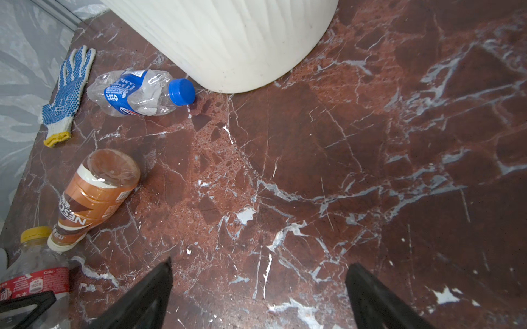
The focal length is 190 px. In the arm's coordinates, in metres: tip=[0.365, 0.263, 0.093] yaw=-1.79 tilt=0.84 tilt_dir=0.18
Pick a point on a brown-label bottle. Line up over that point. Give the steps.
Brown-label bottle: pixel (94, 199)
Spot straight below the gripper: (290, 251)
Gap right in the picture ≈ -0.210 m
Gap up in the picture ≈ 0.049 m
Picture right, in the arm's axes = (cos(yaw), sin(yaw)) = (cos(-1.79), sin(-1.79)) = (-0.217, -0.976)
Picture up, in the arm's axes = (-sin(yaw), cos(yaw)) = (0.976, -0.217)
Move = gap right × picture right + gap up × picture up = -0.210 × (-0.217, -0.976) + 0.049 × (0.976, -0.217) = (0.093, 0.194) m
New position = tip + move = (0.365, 0.263) + (0.093, 0.194) = (0.458, 0.457) m
Distance to move = √(0.093² + 0.194²) = 0.215 m
Already lined up (within 0.02 m)? 0.215 ≥ 0.02, so no
